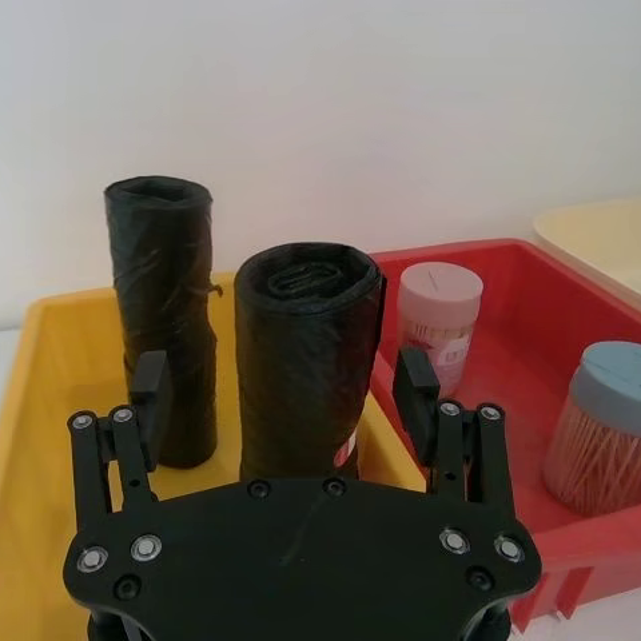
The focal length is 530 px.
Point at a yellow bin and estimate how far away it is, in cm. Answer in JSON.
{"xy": [6, 593], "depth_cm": 20.8}
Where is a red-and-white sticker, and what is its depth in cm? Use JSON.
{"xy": [343, 453], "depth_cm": 20.1}
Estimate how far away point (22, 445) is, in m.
0.27
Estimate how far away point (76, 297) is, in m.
0.38
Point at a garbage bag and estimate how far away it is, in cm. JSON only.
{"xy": [159, 217], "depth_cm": 23.6}
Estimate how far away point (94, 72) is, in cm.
35.2
